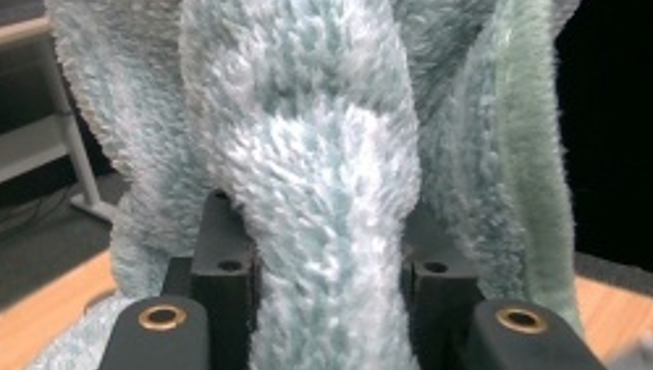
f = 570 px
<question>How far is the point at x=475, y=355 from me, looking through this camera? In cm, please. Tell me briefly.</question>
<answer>Roughly 6.9 centimetres.</answer>
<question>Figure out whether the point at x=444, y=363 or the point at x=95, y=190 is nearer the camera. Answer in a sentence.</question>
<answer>The point at x=444, y=363 is in front.</answer>
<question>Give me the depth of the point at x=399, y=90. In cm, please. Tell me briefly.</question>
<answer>Looks like 8.6 centimetres.</answer>
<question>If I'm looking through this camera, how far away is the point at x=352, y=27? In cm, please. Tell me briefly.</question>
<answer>Depth: 8.0 centimetres.</answer>
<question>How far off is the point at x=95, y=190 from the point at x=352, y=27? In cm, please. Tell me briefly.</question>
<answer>200.6 centimetres</answer>
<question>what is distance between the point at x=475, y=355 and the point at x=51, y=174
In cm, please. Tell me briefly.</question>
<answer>Looks like 226.5 centimetres.</answer>
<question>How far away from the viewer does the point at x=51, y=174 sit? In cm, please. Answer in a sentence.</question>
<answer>The depth is 206.4 centimetres.</answer>
